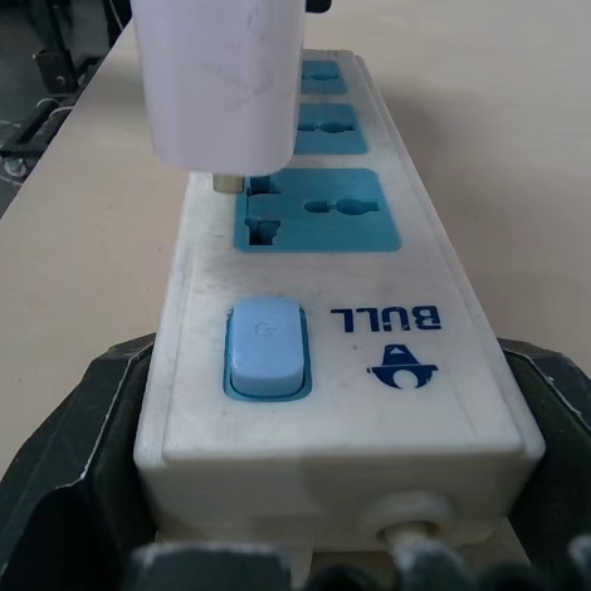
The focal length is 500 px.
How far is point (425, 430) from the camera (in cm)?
6.4
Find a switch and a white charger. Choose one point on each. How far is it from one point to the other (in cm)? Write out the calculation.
Switch: at (267, 346), depth ≈ 7.0 cm
White charger: at (220, 79), depth ≈ 6.5 cm
Difference in the image plane ≈ 3.6 cm
Depth difference = 7.0 - 6.5 = 0.5 cm
Total distance = √(difference in the image plane² + depth difference²) = √(3.6² + 0.5²) = 3.6 cm
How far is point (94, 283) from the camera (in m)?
0.145
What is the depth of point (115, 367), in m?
0.074
